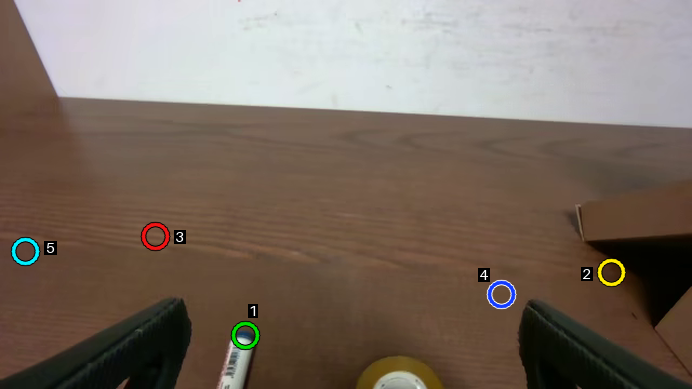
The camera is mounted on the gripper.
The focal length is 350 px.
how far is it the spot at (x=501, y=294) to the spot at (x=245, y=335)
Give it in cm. 20.2 cm
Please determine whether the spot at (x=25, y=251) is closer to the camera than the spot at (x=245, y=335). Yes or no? No
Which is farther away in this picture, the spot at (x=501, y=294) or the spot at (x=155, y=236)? The spot at (x=155, y=236)
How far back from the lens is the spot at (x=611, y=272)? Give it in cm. 30.9 cm
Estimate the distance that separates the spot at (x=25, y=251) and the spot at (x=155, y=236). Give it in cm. 11.0 cm
